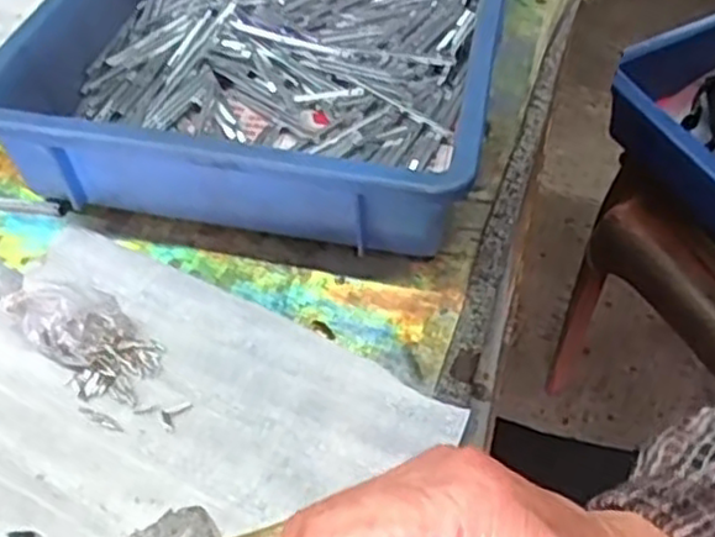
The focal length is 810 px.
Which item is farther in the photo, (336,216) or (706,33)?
(706,33)

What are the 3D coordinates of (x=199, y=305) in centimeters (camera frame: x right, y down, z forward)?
(-8.7, 2.0, 45.8)

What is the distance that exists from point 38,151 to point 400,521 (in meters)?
0.334

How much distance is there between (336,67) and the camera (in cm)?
56.6

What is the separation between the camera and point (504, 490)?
22.1cm

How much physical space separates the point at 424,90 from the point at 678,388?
2.260 feet

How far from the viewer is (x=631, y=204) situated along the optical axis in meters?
0.728

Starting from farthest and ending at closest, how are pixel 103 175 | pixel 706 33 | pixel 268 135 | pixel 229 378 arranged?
pixel 706 33, pixel 268 135, pixel 103 175, pixel 229 378

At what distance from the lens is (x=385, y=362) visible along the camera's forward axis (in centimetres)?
42.9

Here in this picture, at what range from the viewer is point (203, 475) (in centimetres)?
39.5

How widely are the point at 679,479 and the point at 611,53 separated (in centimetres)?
147.0

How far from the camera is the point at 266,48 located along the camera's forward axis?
0.576 meters

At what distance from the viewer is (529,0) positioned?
0.643 m

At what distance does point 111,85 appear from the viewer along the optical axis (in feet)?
1.839

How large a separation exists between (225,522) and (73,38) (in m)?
0.344

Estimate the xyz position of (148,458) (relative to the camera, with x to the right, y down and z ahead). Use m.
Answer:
(-0.101, 0.092, 0.403)

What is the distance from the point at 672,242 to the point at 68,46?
505 mm

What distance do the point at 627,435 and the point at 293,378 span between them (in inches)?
28.54

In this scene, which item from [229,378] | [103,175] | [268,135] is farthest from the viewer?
[268,135]

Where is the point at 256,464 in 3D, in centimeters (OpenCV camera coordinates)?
(-4.8, 9.4, 39.5)

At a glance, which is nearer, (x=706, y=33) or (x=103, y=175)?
(x=103, y=175)

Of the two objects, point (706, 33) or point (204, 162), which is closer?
point (204, 162)

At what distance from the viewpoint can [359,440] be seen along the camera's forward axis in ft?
1.298
